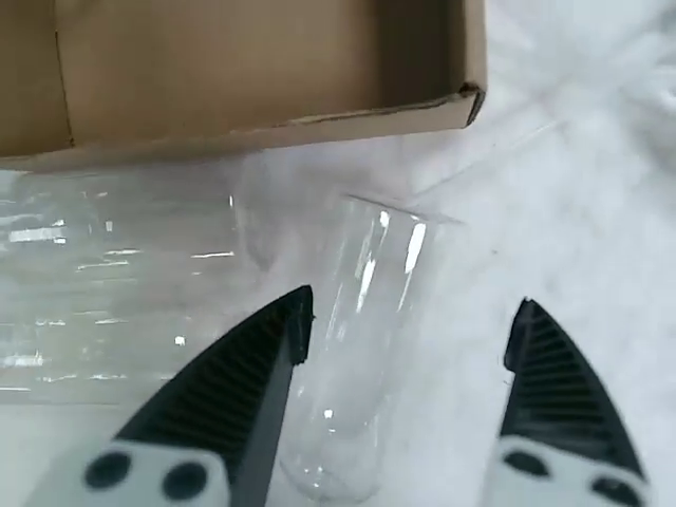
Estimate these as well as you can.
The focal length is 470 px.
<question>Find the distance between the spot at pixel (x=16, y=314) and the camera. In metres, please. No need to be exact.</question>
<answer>Depth: 0.22 m.</answer>
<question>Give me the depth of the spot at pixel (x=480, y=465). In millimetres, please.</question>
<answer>179 mm.</answer>
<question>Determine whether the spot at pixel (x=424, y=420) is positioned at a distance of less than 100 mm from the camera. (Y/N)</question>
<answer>N</answer>
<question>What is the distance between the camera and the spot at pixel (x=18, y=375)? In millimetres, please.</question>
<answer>Somewhere near 217 mm.</answer>
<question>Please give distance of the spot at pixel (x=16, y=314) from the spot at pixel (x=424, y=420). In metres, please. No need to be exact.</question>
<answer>Around 0.19 m, point to point.</answer>
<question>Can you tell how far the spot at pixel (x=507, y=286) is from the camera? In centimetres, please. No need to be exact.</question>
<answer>About 17 cm.</answer>
